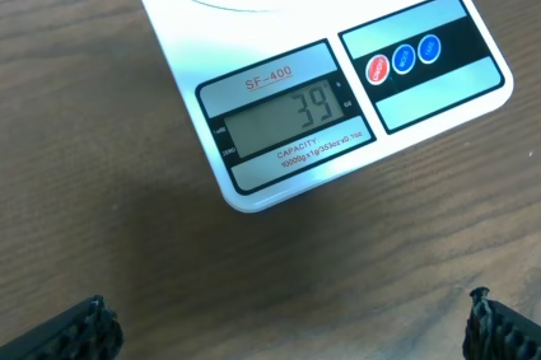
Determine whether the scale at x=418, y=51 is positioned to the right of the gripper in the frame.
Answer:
Yep
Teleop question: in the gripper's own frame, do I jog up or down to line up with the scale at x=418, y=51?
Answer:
up
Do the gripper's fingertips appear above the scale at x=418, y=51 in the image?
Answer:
Nope
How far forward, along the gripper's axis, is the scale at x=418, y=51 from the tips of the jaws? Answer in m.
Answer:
0.137
